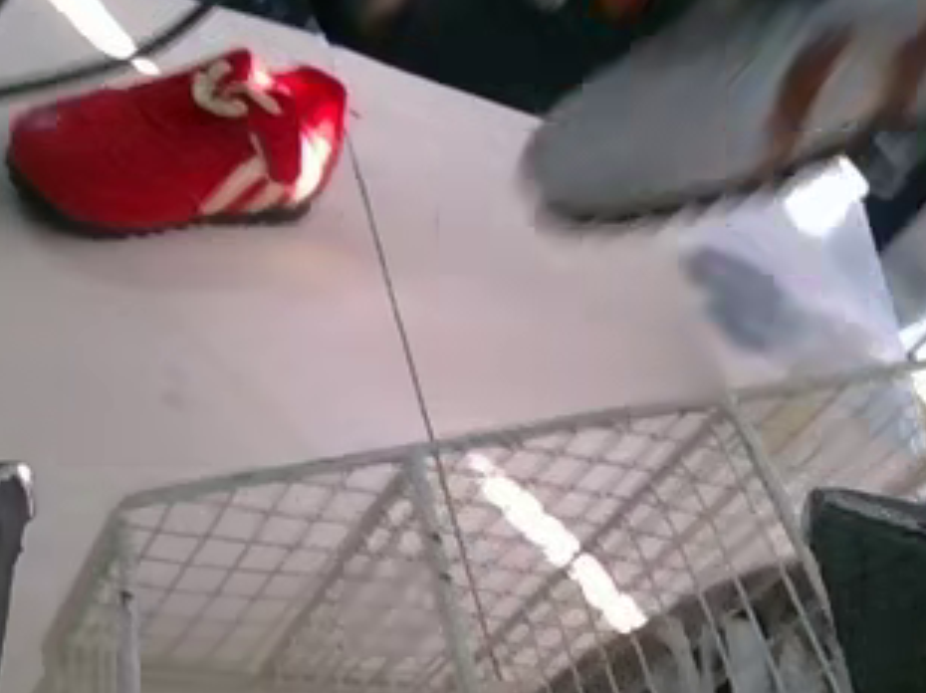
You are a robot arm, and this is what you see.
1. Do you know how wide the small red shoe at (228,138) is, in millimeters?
The breadth of the small red shoe at (228,138) is about 67 mm.
